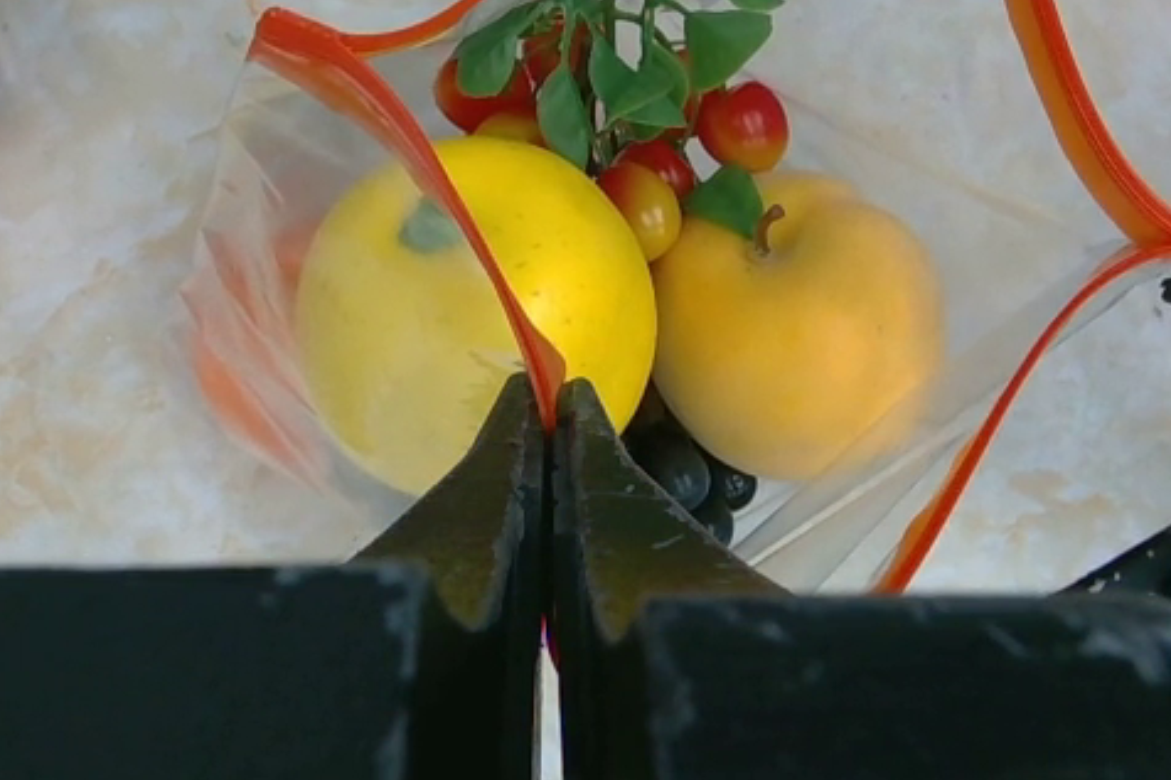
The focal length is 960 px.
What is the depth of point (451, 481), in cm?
10.2
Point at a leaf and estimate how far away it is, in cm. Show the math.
Position in the image: (724, 198)
Endpoints: (700, 184), (764, 212)
Size in pixels = sqrt((764 - 700)^2 + (212 - 184)^2) = 70 px
Actual size: about 1.8 cm
Depth = focal length * actual size / size in pixels = 960 * 1.8 / 70 = 24.7 cm
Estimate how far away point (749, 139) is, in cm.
25.1
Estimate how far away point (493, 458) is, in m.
0.107
